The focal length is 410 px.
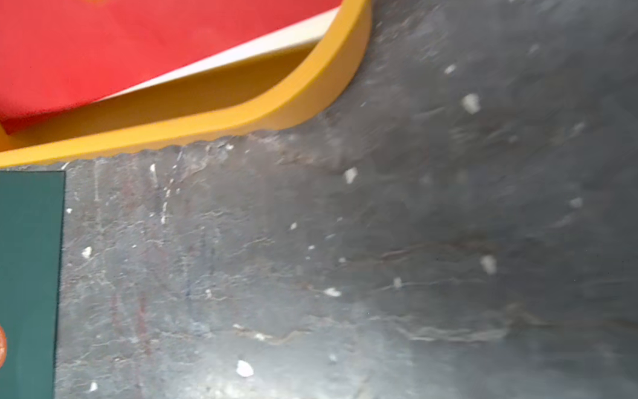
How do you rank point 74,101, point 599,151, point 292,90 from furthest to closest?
point 74,101, point 599,151, point 292,90

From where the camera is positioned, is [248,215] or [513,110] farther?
[248,215]

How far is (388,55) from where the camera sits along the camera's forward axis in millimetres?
180

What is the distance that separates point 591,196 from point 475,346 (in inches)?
2.50

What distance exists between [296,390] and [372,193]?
0.289 feet

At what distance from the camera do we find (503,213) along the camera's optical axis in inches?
6.65

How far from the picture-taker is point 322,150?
0.18 meters

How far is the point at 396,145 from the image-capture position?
178 millimetres

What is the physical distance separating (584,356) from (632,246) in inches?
1.49

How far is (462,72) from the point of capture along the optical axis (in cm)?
17.3

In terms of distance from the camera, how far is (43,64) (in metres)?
0.18

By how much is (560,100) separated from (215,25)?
0.13 metres

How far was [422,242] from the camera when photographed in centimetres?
17.5

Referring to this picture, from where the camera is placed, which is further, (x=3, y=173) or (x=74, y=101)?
(x=3, y=173)

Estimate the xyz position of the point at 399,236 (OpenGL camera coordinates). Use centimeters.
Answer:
(3.1, -1.4, -17.7)

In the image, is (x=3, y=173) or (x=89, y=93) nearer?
(x=89, y=93)

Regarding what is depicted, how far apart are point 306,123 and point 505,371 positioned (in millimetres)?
118

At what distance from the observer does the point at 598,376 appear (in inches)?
6.33

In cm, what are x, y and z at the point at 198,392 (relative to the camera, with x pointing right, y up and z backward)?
(-6.1, -9.0, -19.5)

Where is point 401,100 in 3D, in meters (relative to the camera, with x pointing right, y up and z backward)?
(0.032, 0.038, -0.178)

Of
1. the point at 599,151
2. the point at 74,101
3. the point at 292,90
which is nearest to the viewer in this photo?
the point at 292,90

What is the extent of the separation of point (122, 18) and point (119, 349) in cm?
16.0

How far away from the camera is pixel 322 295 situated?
18.3 cm
